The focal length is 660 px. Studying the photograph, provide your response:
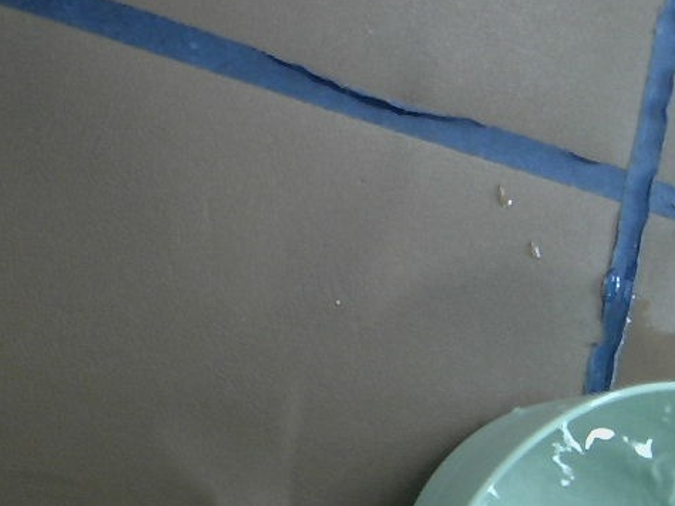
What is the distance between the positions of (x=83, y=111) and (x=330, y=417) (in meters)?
0.10

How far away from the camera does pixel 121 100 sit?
16.6 centimetres

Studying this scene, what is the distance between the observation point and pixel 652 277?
0.20 metres

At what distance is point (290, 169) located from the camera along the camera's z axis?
0.576ft

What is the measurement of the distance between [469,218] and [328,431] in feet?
0.23

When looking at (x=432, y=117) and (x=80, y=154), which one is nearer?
(x=80, y=154)

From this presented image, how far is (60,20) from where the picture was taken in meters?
0.16

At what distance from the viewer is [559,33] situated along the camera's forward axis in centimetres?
19.9

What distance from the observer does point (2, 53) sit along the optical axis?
16.0 cm

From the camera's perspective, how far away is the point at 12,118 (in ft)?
0.52

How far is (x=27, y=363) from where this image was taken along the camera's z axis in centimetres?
15.6

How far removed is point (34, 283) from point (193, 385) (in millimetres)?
46

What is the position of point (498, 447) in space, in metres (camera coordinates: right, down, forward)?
(0.040, 0.049, 0.166)

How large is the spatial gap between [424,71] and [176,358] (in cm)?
10.3

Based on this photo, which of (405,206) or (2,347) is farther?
(405,206)

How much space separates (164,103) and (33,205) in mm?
41

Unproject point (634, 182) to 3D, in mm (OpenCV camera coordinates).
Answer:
(89, -21, 202)

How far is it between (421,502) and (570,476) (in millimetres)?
45

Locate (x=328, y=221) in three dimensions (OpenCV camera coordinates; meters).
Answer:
(-0.002, -0.009, 0.177)

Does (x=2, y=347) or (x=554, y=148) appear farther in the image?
(x=554, y=148)

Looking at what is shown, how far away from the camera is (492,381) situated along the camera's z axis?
186mm
